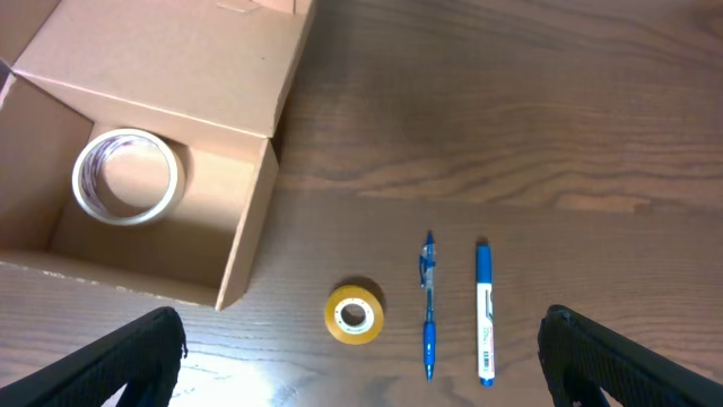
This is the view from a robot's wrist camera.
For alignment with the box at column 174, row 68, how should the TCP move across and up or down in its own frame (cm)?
14.7 centimeters to the left / 4.7 centimeters up.

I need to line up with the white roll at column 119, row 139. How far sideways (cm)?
23.0 centimeters to the left.

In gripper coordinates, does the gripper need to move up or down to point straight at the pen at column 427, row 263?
Down.

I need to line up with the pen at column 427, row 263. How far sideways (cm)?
7.0 centimeters to the right.

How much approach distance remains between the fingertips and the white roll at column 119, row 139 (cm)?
26.7 centimeters.

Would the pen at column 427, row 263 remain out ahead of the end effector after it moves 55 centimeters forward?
Nope.

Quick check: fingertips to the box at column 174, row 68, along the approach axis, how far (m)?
0.234 meters.

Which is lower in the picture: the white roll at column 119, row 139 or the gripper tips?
The gripper tips.

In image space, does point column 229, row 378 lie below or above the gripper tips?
Below.

